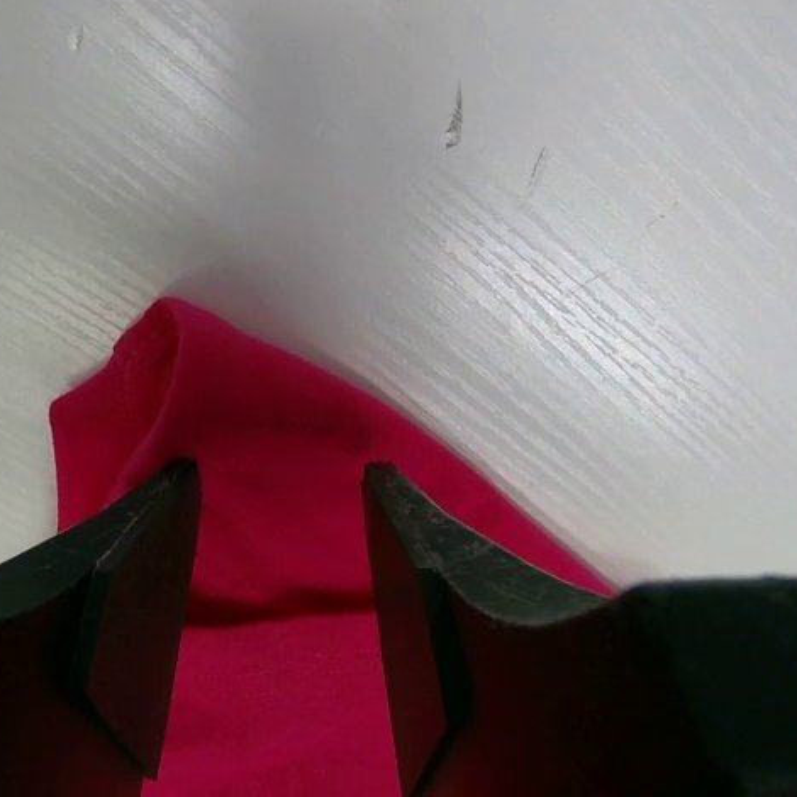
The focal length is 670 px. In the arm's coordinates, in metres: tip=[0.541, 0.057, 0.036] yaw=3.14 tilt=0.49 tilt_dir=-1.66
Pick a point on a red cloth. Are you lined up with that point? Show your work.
Red cloth: at (278, 699)
Spot straight below the gripper: (278, 450)
Error right in the picture: about -0.002 m
Error up in the picture: about -0.079 m
Picture right, in the arm's axes = (cos(yaw), sin(yaw)) = (cos(3.14), sin(3.14)) = (-1.000, 0.002)
Picture up, in the arm's axes = (-sin(yaw), cos(yaw)) = (-0.002, -1.000)
Move = error right * picture right + error up * picture up = -0.002 * (-1.000, 0.002) + (-0.079) * (-0.002, -1.000) = (0.002, 0.079) m
Goal = tip + move = (0.541, 0.057) + (0.002, 0.079) = (0.543, 0.136) m
Distance to move = sqrt(0.002^2 + 0.079^2) = 0.079 m
Lined up (within 0.02 m)? 0.079 >= 0.02, so no
